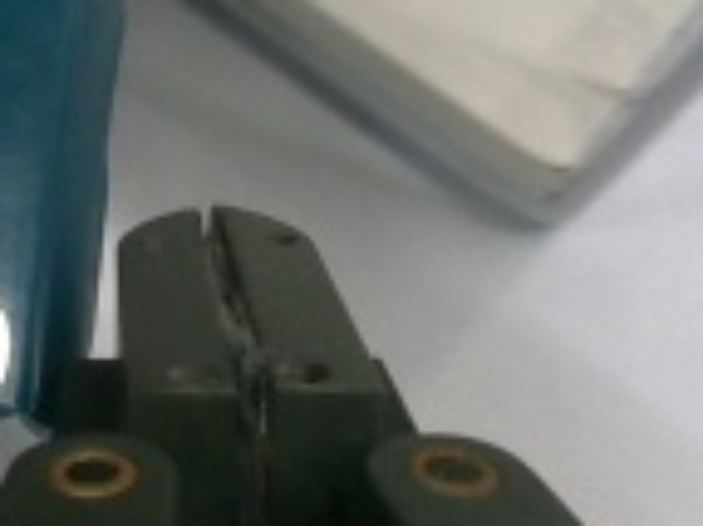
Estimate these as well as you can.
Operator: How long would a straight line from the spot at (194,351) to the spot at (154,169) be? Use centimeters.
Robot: My estimate is 9 centimeters.
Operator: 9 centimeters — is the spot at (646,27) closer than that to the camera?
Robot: nope
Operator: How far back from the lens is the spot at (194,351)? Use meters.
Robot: 0.09 meters, roughly.
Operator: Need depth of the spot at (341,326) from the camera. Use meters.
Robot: That's 0.09 meters.
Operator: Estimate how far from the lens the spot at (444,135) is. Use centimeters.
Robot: Roughly 17 centimeters.
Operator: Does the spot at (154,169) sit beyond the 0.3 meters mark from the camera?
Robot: nope
